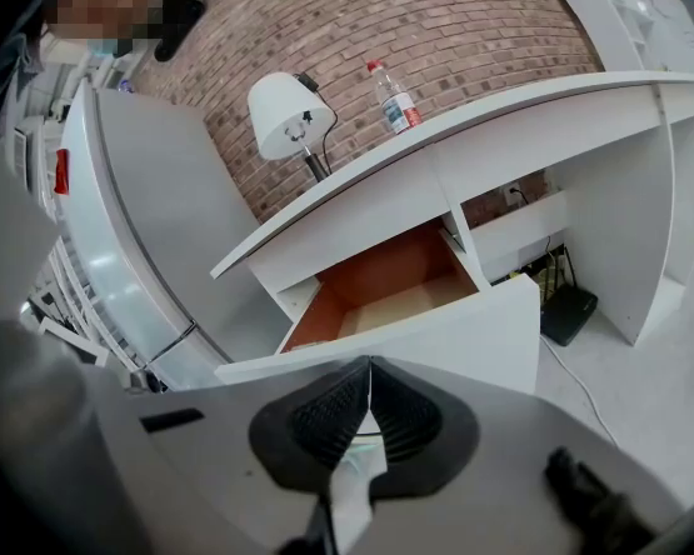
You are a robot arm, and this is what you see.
Where along the depth axis is point (330, 104), counting from the camera? Answer: The camera is 57.9 centimetres from point (330, 104).
For point (400, 419) and point (304, 130), which is farther from the camera? Answer: Point (304, 130) is the farther one.
does the camera sit more than 50 centimetres from point (293, 160) Answer: Yes.
